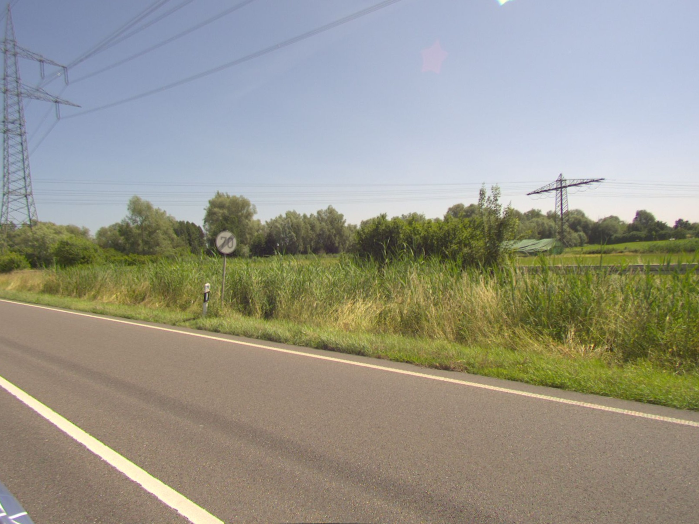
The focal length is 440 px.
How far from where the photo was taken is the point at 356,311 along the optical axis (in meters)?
11.0

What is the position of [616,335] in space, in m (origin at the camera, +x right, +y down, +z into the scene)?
(4.23, 1.14, 7.14)

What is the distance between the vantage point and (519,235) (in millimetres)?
16174

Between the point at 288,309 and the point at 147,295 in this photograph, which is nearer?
the point at 288,309

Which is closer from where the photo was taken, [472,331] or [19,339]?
[472,331]

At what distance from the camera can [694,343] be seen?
6295mm

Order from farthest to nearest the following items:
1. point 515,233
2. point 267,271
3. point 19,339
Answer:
1. point 515,233
2. point 267,271
3. point 19,339

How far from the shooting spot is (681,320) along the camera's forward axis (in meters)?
6.78

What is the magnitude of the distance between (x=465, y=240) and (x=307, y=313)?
8410 millimetres

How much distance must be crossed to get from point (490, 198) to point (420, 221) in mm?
2807

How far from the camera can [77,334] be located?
961cm

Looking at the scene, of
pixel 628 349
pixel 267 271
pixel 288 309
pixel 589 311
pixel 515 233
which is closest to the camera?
pixel 628 349

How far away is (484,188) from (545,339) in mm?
10088

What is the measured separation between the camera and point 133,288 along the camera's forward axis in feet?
54.8

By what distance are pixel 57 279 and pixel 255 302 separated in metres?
15.7

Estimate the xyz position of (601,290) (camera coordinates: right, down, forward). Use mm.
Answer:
(4561, 502, 8140)

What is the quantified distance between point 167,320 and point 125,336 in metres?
1.88

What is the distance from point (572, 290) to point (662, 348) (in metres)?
1.81

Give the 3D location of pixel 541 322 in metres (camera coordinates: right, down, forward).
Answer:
(3.53, 1.09, 8.22)

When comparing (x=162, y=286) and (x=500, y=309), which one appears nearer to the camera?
(x=500, y=309)

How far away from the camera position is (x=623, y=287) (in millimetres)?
7459

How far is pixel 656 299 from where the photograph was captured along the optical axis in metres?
6.83

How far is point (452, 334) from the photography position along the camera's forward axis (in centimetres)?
835
